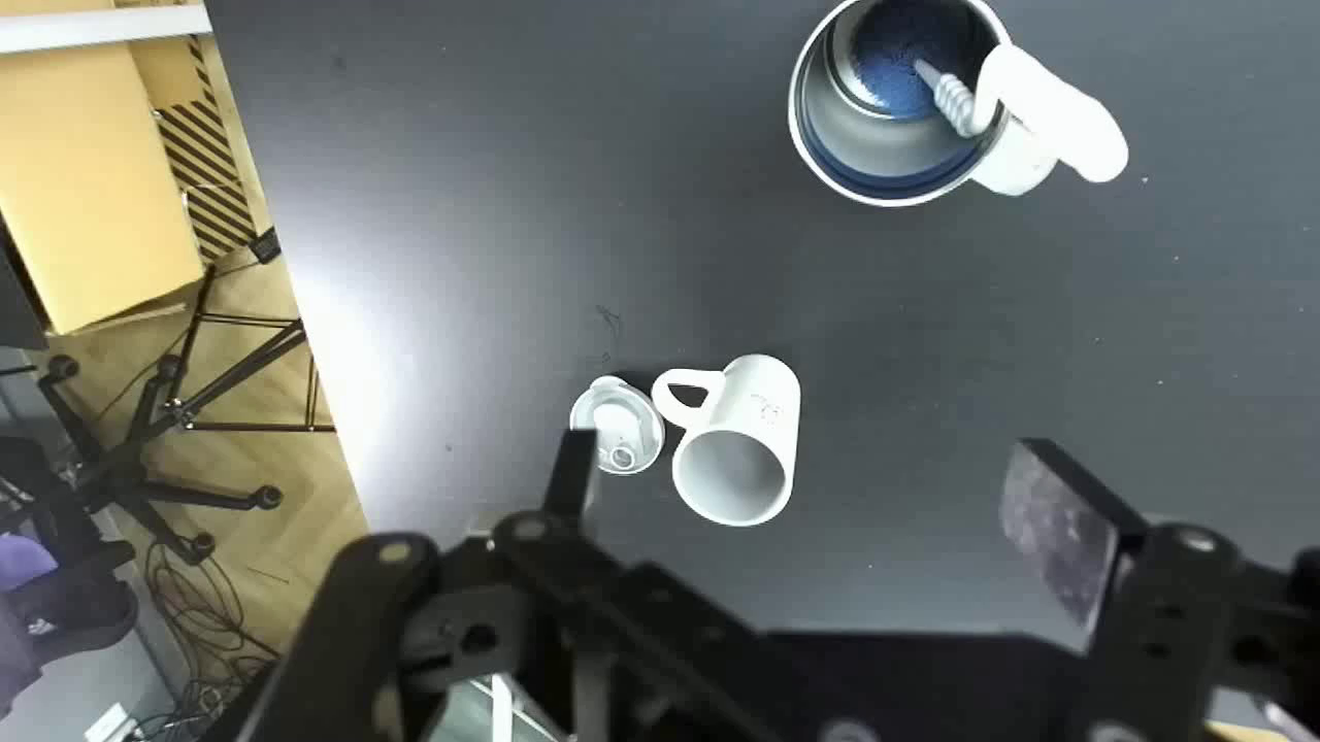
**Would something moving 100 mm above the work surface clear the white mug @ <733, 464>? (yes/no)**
No.

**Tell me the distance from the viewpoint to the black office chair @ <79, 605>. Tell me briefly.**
About 1967 mm from the camera.

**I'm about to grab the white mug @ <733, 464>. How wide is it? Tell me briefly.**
Around 89 mm, I'd say.

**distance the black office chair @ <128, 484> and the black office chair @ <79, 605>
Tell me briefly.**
~363 mm

